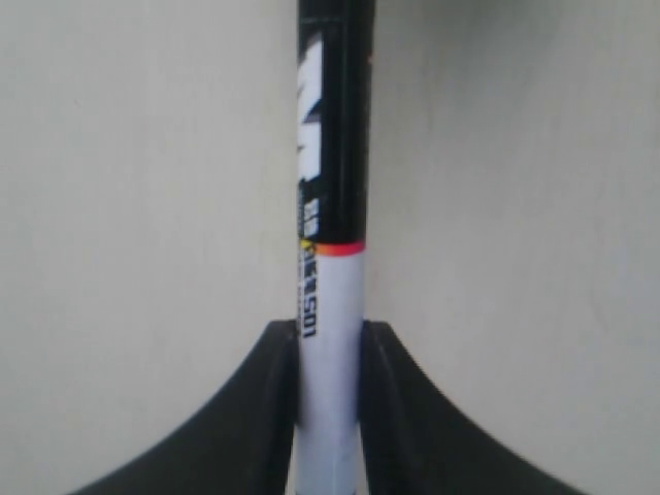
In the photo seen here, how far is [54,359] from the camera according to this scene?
0.916ft

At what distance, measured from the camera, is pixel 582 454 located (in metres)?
0.161

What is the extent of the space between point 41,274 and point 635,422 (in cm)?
25.3

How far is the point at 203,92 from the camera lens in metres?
0.167

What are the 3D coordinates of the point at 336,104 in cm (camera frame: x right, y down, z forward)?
(0.1, -2.1, 8.7)

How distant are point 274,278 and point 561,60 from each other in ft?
0.381

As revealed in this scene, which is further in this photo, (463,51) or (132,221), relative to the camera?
(132,221)

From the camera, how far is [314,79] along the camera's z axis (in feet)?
0.287

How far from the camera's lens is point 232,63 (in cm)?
15.7

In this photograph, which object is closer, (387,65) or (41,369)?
(387,65)

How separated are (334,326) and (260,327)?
11.0 cm

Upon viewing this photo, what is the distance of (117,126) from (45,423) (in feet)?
0.732

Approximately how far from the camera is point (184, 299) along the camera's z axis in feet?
0.701

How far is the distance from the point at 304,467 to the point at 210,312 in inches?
4.47

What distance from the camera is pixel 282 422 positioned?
83 mm

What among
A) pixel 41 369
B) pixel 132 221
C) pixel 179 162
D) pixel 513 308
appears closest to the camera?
pixel 513 308

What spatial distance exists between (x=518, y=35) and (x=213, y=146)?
10.1 centimetres

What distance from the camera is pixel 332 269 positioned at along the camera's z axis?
0.095 meters

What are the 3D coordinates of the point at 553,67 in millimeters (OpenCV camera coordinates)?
(53, -37, 121)

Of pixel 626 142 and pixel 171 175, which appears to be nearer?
pixel 626 142

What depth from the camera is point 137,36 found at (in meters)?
0.168

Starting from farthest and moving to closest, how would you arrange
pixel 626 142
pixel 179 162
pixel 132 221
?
pixel 132 221, pixel 179 162, pixel 626 142

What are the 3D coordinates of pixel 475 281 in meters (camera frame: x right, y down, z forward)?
(0.044, 0.017, 0.153)
